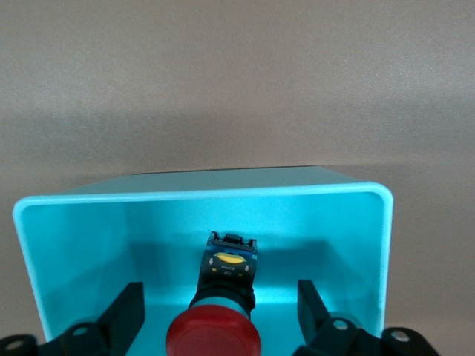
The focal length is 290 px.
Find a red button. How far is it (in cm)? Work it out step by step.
Position in the image: (206, 330)
Endpoints: (168, 330), (256, 330)
Apparent span = 256 − 168 = 88 px
Actual span ≈ 3.5 cm
Distance = focal length × actual span / apparent span = 290 × 3.5 / 88 = 11.5 cm
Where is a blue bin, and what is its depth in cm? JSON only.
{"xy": [93, 239], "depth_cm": 15.4}
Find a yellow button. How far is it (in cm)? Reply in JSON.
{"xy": [230, 259], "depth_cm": 14.8}
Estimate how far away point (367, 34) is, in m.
0.155
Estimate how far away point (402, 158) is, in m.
0.170
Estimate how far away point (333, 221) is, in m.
0.166
